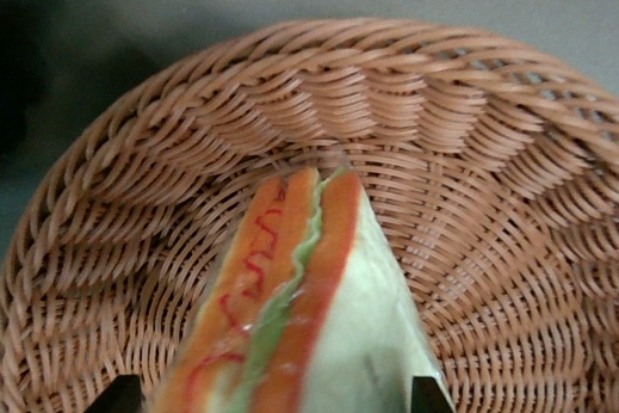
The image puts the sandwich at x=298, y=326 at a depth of 0.137 metres.
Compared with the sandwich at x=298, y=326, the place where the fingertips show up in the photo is lower.
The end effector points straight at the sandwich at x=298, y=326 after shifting 0.007 metres right and 0.030 metres up.
